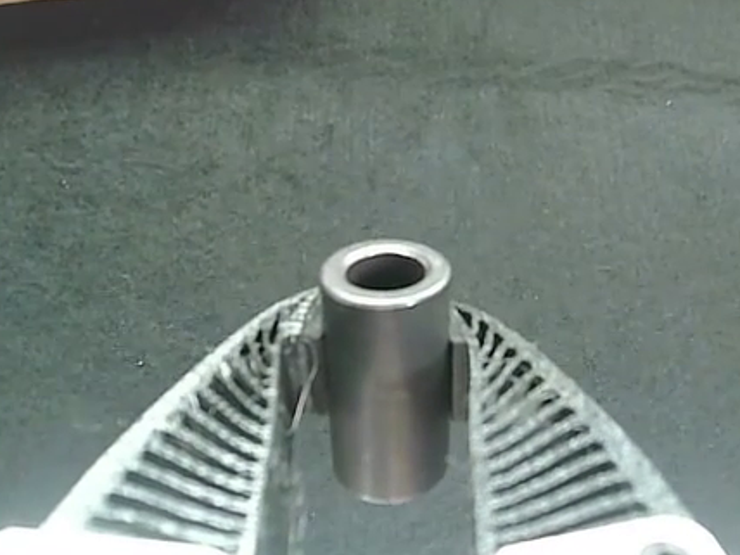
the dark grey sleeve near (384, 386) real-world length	4cm
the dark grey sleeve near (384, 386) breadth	2cm
